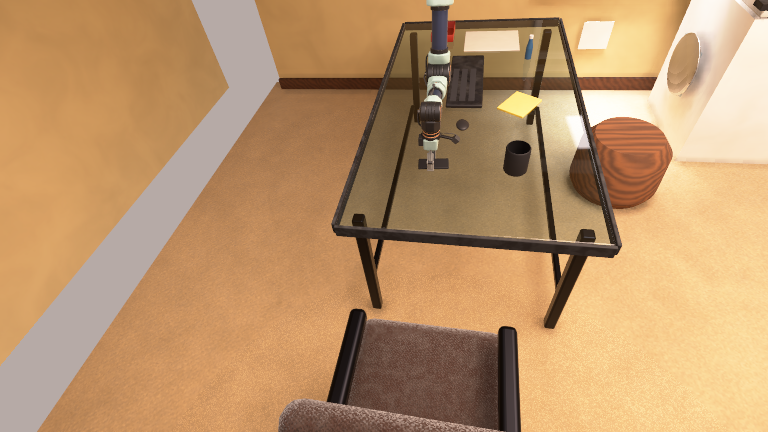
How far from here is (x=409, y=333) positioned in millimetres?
1412

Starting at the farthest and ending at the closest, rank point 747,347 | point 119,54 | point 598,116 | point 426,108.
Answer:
1. point 598,116
2. point 119,54
3. point 747,347
4. point 426,108

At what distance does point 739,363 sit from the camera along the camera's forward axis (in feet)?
5.689

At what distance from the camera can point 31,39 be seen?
2143 millimetres

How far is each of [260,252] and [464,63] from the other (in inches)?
64.71

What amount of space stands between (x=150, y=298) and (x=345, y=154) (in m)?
1.592

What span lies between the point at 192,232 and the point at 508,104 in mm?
2103

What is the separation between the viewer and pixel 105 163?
2632mm

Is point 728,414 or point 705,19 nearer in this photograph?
point 728,414

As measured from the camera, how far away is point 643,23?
111.76 inches

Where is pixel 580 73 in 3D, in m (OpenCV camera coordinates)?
(1.583, -1.148, 3.185)

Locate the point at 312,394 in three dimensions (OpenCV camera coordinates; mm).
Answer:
(-332, 828, 1834)

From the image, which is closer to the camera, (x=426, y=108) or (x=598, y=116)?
(x=426, y=108)

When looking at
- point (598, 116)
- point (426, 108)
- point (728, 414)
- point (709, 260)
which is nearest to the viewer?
point (426, 108)

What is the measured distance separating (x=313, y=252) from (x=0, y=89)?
1.800 metres

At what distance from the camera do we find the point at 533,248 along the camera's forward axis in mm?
1395

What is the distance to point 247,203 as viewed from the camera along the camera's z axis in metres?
2.753

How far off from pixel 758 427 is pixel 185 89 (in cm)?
407.7

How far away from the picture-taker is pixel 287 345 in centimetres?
201.0

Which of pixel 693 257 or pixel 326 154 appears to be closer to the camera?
pixel 693 257

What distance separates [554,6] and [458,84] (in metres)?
1.411

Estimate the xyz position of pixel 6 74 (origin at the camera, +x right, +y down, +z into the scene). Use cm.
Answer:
(-194.8, -73.0, 204.0)

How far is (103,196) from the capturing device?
8.641 feet
